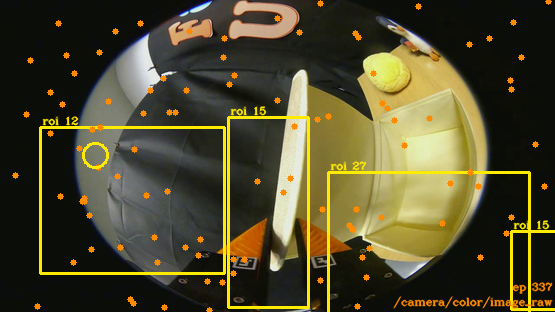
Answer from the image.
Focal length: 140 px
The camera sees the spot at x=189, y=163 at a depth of 559 millimetres.
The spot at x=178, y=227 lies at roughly 461 millimetres from the camera.
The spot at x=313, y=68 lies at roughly 661 millimetres from the camera.
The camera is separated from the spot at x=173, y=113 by 594 millimetres.
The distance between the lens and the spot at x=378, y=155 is 250 millimetres.
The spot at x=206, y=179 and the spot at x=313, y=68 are 905 millimetres apart.
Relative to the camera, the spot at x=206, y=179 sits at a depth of 560 millimetres.
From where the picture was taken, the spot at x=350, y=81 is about 686 millimetres away.
